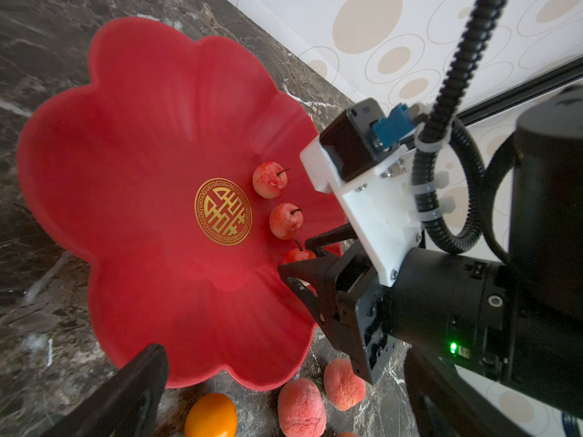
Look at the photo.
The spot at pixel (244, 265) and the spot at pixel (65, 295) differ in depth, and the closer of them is the spot at pixel (65, 295).
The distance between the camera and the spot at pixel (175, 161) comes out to 198 mm.
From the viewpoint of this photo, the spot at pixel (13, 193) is 129 mm away.
